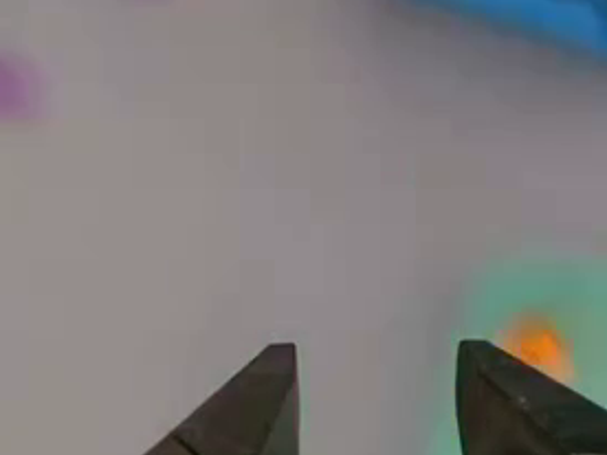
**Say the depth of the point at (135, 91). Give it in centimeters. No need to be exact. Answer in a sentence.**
From where the picture was taken, the point at (135, 91) is about 28 cm away.

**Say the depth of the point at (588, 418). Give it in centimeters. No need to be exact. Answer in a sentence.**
From where the picture was taken, the point at (588, 418) is about 8 cm away.

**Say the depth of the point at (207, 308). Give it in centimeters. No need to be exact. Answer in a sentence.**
From where the picture was taken, the point at (207, 308) is about 29 cm away.

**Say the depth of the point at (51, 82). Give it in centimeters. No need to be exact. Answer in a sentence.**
From where the picture was taken, the point at (51, 82) is about 28 cm away.

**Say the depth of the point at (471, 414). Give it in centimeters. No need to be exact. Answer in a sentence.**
From where the picture was taken, the point at (471, 414) is about 10 cm away.

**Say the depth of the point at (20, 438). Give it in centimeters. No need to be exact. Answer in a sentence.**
From where the picture was taken, the point at (20, 438) is about 29 cm away.

